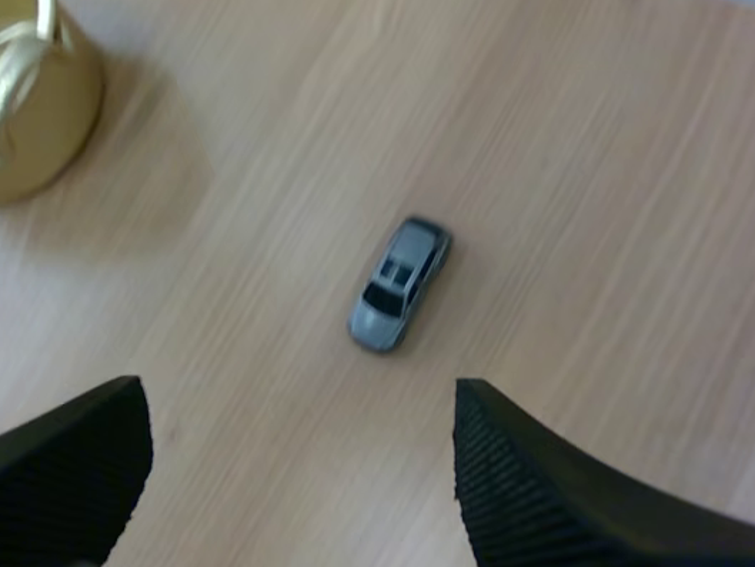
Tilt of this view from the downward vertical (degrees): 15
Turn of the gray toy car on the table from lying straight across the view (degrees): 60
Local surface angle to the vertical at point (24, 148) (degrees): 17
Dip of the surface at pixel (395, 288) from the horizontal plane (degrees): 11
